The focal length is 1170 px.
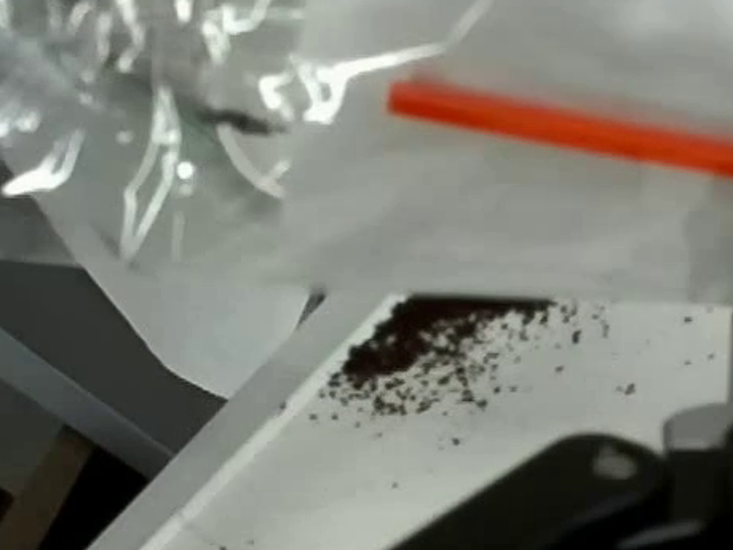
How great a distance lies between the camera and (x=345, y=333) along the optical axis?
0.232 m

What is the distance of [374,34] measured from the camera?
0.445 feet

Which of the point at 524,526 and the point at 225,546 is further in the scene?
the point at 225,546

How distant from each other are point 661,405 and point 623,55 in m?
0.116

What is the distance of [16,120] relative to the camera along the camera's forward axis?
0.449 ft

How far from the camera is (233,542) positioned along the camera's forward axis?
0.250m

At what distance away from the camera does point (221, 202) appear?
0.144 meters

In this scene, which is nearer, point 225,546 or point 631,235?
point 631,235

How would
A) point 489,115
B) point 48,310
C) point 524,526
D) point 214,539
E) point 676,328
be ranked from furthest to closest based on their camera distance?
point 48,310 → point 214,539 → point 676,328 → point 489,115 → point 524,526

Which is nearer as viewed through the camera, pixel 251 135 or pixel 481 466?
pixel 251 135

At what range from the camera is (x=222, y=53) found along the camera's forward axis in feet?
0.449

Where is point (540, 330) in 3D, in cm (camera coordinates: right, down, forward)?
(3.4, 1.1, 22.4)

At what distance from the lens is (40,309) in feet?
2.000

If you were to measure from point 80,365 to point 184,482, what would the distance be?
1.195 feet

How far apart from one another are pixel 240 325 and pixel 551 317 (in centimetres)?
46.2

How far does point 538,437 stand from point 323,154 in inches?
4.40

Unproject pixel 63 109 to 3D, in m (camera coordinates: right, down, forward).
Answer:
(-0.032, -0.018, 0.137)

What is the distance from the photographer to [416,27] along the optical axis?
0.135 metres

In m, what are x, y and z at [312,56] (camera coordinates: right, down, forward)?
(-0.006, -0.025, 0.137)

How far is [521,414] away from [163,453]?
415mm

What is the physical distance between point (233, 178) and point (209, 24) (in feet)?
0.058

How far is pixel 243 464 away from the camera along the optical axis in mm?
242

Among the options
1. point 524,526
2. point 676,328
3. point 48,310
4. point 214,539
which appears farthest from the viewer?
point 48,310
